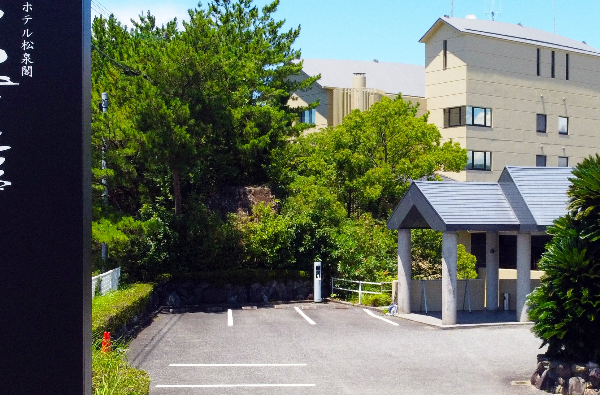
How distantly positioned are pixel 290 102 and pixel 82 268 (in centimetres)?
4707

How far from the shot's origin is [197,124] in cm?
2860

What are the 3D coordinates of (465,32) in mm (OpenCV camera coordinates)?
(8935, -8901, 41061)

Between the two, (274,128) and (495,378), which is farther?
(274,128)

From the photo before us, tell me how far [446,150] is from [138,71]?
1393 centimetres

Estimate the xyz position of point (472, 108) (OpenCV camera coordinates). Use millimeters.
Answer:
(9514, -4885, 41749)

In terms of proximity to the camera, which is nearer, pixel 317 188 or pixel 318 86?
pixel 317 188

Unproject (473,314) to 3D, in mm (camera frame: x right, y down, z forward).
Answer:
(5552, 3760, 24168)

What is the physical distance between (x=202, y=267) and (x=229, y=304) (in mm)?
1795

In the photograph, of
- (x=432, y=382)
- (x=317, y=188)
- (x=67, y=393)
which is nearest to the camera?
(x=67, y=393)

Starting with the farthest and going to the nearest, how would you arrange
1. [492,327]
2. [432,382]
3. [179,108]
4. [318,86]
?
[318,86], [179,108], [492,327], [432,382]

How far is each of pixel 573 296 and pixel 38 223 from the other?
10.7 meters

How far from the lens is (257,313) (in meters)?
26.3

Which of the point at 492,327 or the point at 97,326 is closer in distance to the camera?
the point at 97,326

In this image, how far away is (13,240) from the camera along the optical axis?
5390 mm

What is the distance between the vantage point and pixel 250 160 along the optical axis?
1321 inches

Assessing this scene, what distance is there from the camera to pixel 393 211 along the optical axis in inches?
1068

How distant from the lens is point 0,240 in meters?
5.39

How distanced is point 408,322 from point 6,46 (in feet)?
62.5

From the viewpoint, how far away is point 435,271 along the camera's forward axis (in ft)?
104

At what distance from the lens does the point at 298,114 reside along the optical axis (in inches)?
1490

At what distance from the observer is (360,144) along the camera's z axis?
34.7 m

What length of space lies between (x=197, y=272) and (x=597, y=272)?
59.4 feet
